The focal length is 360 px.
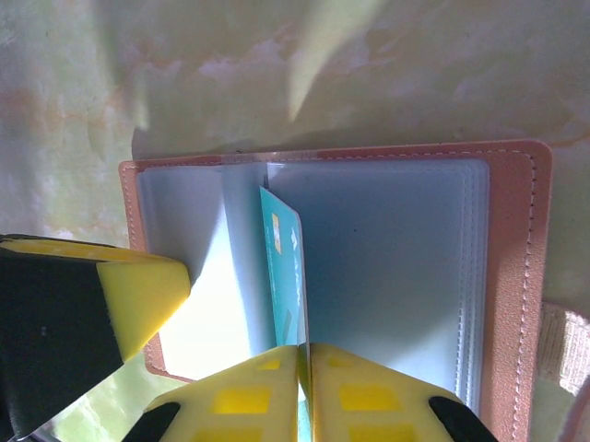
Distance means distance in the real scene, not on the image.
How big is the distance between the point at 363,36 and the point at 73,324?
0.402 ft

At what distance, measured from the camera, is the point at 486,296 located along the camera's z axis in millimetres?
91

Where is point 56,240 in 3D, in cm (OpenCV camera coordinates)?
(-9.9, 0.8, 14.6)

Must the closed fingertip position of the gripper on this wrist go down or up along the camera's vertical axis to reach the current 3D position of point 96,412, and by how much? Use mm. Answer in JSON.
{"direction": "down", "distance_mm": 101}

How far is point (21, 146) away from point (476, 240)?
25.0 cm

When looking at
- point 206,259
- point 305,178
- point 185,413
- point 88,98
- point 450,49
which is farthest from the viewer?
point 88,98

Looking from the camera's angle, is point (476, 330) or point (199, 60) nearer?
point (476, 330)

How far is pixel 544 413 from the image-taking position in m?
0.097

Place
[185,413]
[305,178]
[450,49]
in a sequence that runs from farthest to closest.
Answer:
[305,178]
[450,49]
[185,413]

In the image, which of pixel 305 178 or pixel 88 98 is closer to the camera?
pixel 305 178

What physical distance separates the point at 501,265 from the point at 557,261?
13 mm

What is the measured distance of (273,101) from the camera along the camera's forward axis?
117 mm

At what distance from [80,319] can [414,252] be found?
105 mm

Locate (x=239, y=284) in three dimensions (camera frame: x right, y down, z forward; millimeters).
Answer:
(-22, 24, 136)

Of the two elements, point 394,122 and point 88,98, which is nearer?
point 394,122

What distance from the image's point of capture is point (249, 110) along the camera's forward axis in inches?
4.83

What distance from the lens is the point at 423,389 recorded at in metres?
0.066

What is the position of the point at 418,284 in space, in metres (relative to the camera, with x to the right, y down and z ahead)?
(0.035, 0.018, 0.102)

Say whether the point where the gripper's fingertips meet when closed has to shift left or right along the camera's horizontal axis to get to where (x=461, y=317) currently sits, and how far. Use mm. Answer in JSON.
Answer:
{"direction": "right", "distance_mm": 42}

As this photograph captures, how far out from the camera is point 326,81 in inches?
4.17

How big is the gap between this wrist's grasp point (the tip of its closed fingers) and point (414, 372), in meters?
0.037

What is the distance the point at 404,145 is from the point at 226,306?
9.2 centimetres

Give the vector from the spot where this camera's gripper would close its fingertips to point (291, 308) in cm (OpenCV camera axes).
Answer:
(-0.4, -0.9, 2.2)

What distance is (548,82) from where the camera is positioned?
0.261 ft

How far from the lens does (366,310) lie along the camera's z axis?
0.113 m

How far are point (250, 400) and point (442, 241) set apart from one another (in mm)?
63

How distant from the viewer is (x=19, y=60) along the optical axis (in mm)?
192
